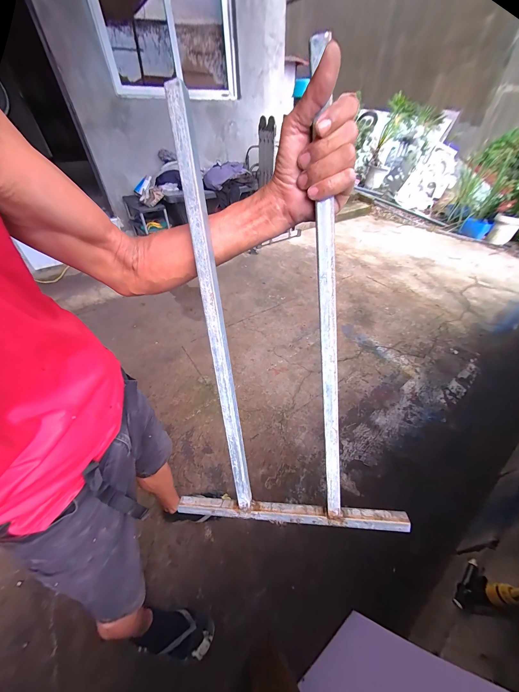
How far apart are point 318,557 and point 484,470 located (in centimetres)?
82.9

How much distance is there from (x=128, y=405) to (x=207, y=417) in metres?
0.891

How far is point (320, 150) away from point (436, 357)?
6.246 feet

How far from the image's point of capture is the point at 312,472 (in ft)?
3.814

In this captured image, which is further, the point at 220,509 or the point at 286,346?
the point at 286,346

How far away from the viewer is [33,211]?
8.77 inches

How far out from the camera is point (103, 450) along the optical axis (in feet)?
1.332

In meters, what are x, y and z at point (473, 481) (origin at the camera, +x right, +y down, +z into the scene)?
(0.922, 0.585, 1.025)

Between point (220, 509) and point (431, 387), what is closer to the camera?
point (220, 509)

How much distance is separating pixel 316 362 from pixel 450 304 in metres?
1.377

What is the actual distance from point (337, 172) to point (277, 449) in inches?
47.91

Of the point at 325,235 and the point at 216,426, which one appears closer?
the point at 325,235

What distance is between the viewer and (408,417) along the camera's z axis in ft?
4.496

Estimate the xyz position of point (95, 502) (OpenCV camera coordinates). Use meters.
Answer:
(-0.295, 0.281, 0.428)

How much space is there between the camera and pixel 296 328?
196.5 cm

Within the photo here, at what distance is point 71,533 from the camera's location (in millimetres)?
394

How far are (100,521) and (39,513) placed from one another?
0.117 meters

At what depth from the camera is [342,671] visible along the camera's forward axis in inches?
27.85

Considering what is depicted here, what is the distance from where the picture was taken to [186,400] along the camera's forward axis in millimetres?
1466

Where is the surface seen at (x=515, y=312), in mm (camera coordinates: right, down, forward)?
(2155, -281, 2002)

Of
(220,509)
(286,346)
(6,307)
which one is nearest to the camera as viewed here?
(6,307)

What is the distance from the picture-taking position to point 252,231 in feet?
0.997

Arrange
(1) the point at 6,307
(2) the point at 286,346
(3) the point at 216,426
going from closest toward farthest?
(1) the point at 6,307 → (3) the point at 216,426 → (2) the point at 286,346
